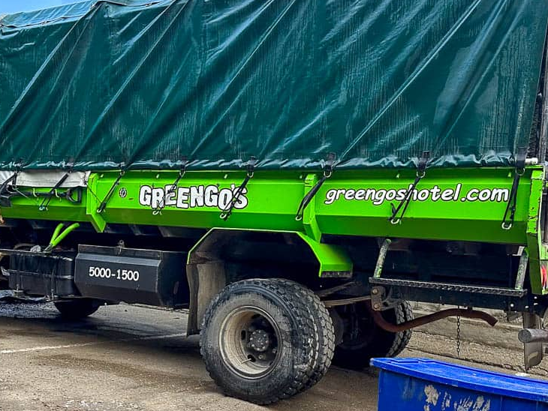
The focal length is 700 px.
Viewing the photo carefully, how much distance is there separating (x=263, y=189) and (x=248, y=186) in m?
0.14

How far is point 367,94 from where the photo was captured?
5.00 metres

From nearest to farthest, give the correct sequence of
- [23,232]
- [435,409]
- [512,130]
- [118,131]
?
[435,409], [512,130], [118,131], [23,232]

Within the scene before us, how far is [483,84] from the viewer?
4539 millimetres

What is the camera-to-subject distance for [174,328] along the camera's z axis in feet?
29.3

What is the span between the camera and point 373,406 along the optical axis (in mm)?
5464

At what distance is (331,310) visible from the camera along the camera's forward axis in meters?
6.08

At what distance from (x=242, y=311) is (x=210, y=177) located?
3.67ft

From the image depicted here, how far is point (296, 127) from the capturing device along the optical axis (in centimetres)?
525

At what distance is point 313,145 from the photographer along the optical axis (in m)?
5.15

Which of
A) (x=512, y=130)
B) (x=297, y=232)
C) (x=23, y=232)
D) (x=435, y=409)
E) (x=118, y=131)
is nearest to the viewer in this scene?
(x=435, y=409)

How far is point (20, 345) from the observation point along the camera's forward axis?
705cm

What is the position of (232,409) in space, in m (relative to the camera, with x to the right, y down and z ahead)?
(-0.30, 1.50, 5.04)

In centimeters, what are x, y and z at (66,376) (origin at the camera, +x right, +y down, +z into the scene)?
(-173, 143, 570)

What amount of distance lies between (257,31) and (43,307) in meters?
6.50

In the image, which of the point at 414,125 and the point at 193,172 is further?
the point at 193,172

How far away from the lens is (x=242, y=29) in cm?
557

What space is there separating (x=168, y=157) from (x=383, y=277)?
2073 mm

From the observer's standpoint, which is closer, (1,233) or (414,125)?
(414,125)

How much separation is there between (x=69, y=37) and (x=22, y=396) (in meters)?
3.37

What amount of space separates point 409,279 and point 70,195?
332 cm

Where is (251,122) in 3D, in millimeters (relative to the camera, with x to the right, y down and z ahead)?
(-174, -643, 5451)

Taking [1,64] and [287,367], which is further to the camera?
[1,64]
